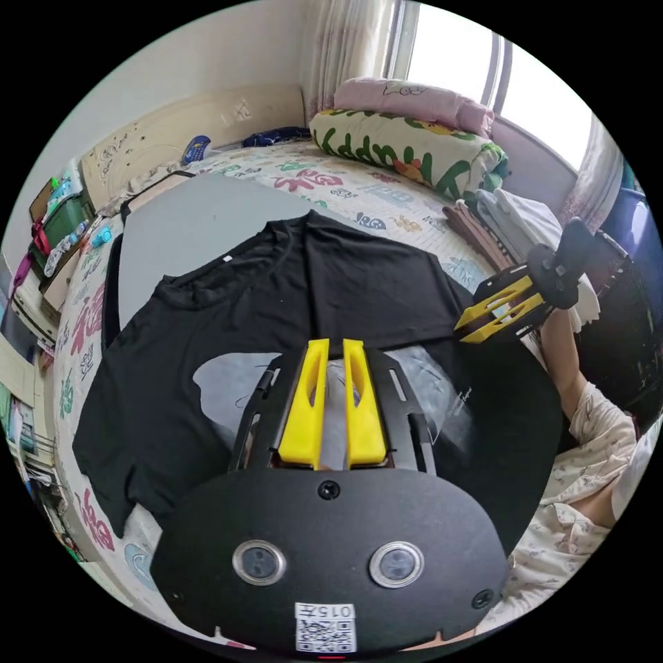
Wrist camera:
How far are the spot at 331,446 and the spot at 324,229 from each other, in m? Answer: Around 0.618 m.
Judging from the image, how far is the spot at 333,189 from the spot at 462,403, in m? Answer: Around 1.135 m.
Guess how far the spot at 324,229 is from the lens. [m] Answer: Around 0.587 m.
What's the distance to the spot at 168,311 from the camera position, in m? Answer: Around 0.422 m.
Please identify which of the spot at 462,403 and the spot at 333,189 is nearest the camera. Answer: The spot at 462,403.
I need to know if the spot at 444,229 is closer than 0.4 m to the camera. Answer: Nope.
